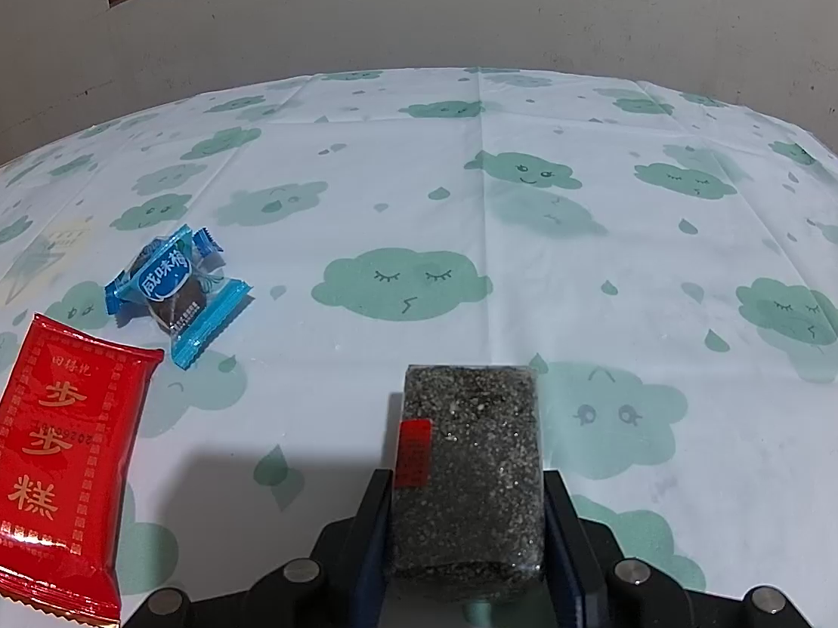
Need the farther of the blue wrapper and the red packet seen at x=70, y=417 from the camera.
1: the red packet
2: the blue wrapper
2
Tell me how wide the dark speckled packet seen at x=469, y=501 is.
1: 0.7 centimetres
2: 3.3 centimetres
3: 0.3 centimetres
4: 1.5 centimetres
2
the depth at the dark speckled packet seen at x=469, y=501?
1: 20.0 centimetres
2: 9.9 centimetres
2
